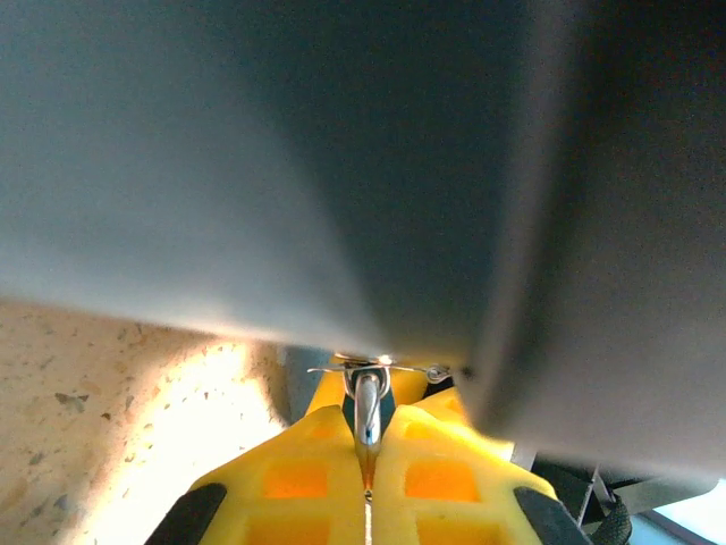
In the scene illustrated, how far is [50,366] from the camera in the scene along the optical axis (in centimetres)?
6.7

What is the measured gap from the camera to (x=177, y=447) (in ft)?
0.333

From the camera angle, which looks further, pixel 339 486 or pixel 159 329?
pixel 159 329

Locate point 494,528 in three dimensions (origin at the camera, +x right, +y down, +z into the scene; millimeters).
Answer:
(17, 32, 55)

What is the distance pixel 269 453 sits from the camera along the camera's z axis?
0.071 meters

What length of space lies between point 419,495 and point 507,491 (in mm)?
12

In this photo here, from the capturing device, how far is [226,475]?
0.065m

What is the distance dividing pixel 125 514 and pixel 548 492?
0.079 m

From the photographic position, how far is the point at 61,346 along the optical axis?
0.224 ft

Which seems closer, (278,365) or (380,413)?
(380,413)

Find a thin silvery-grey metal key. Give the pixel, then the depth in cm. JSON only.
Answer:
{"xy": [368, 411], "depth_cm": 7.7}

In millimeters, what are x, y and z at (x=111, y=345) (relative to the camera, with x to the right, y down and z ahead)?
(-45, 13, 79)

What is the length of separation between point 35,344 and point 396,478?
0.184 feet

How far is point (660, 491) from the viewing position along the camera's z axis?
230 millimetres

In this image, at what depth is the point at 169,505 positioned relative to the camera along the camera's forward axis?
0.329 ft

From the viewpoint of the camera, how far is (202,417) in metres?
0.110

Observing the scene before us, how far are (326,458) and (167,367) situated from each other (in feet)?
0.147
